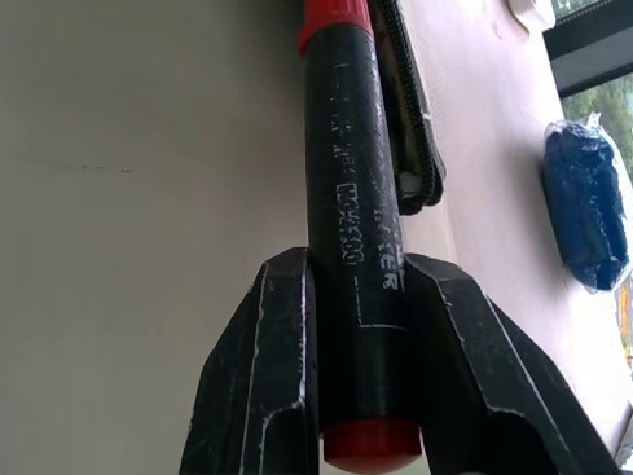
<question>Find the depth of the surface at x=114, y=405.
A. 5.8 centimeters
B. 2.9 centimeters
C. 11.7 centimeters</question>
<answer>C.</answer>
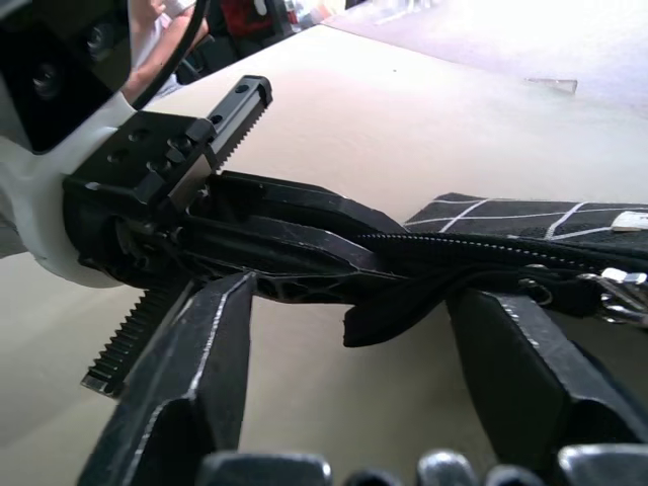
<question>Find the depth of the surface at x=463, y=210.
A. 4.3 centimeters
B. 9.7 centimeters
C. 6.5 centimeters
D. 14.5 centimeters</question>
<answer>D.</answer>
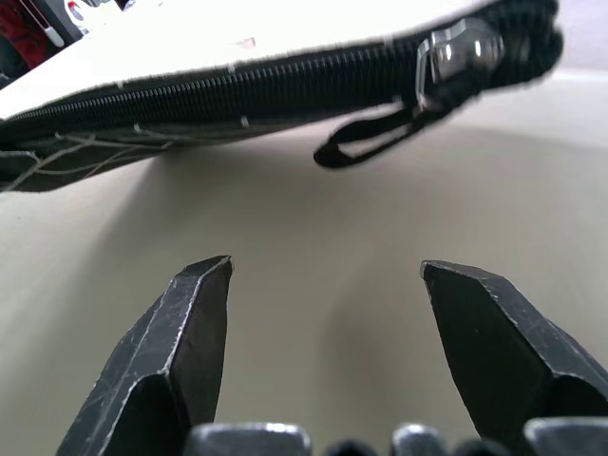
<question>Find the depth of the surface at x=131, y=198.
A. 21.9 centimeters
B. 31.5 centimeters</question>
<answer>A.</answer>
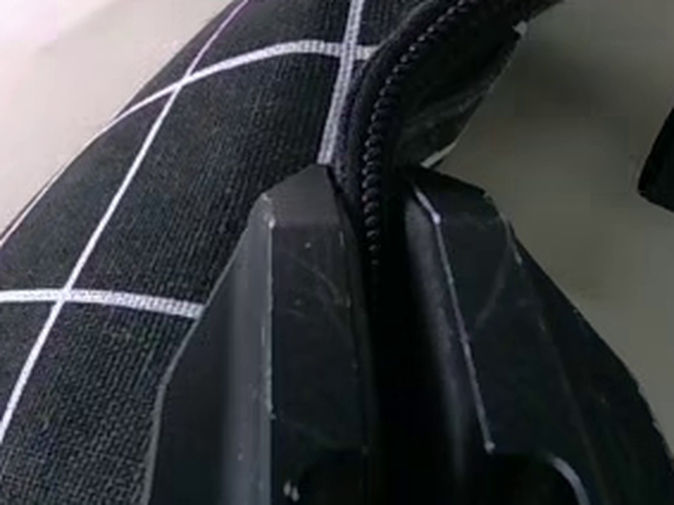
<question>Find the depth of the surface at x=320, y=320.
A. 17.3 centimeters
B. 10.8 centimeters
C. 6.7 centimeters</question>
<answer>C.</answer>
